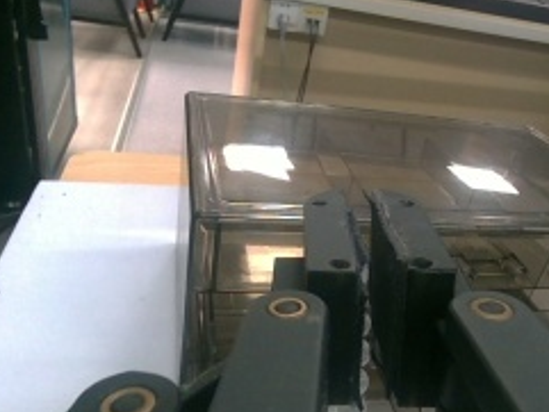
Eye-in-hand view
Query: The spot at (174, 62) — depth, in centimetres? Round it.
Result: 311 cm
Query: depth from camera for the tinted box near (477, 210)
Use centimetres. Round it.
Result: 19 cm
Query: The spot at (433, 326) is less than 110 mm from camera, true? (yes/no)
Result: yes
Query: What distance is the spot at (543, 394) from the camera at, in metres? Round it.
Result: 0.05 m
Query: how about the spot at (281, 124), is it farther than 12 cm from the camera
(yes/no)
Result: yes
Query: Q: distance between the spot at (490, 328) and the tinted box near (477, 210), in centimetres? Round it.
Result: 14 cm
